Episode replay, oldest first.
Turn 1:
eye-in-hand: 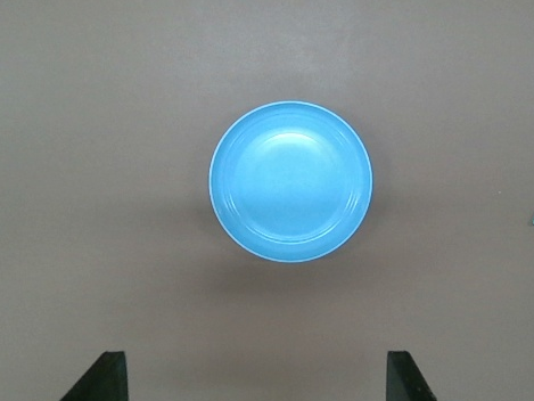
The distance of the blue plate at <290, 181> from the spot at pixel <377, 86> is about 15.8 centimeters.
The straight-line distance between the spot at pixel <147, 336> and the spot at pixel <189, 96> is 32.4 centimeters.
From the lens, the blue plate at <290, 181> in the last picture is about 55.3 centimeters away.
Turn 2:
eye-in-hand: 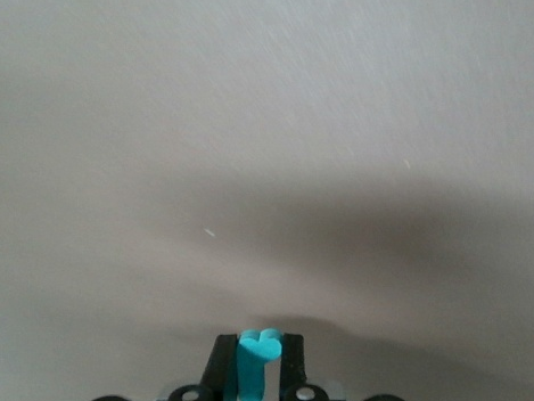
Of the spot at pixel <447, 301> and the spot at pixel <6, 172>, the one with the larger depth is the spot at pixel <6, 172>.
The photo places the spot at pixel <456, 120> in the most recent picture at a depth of 16.2 centimeters.
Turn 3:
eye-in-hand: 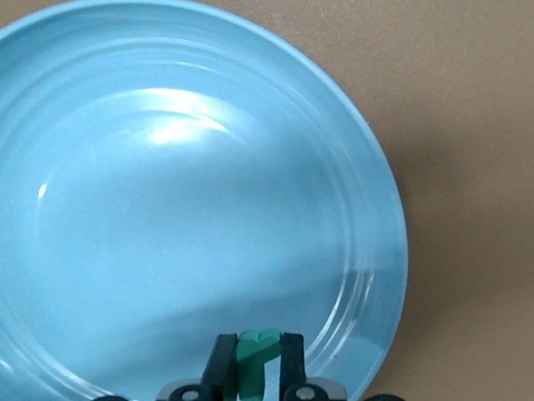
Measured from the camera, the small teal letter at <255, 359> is 15.1 centimeters away.
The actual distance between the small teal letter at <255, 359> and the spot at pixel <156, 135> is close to 9.5 centimeters.
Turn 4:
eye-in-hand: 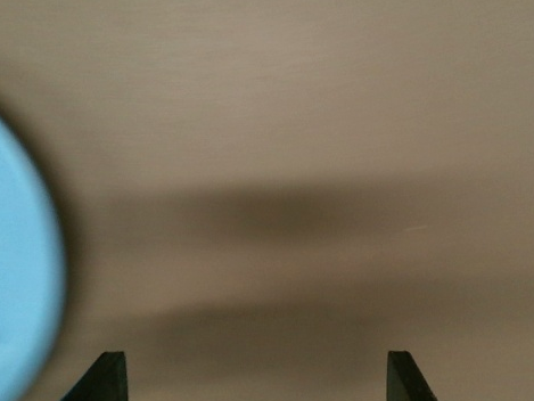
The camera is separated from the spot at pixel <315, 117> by 21.7 centimeters.
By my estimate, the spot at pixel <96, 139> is 21.6 centimeters from the camera.
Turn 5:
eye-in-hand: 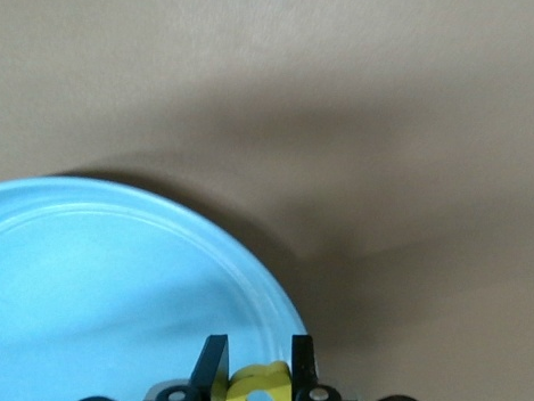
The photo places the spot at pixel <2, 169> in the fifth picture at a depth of 19.3 centimeters.
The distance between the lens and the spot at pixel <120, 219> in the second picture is 19.7 centimeters.
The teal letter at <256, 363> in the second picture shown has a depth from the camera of 15.2 centimeters.
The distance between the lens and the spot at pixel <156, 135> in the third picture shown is 18.1 centimeters.
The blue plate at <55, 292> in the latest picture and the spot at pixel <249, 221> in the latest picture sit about 9.5 centimeters from each other.
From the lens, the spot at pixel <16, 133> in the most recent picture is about 18.8 centimeters away.
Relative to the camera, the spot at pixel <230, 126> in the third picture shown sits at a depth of 17.7 centimeters.
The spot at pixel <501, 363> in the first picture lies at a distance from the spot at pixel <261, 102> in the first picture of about 48.1 centimeters.
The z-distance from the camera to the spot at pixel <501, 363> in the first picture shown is 59.5 centimeters.
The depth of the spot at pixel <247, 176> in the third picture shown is 18.2 centimeters.
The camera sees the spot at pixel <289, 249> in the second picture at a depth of 18.4 centimeters.
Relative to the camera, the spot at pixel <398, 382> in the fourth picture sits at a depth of 13.2 centimeters.
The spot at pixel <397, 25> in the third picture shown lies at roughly 17.0 centimeters from the camera.
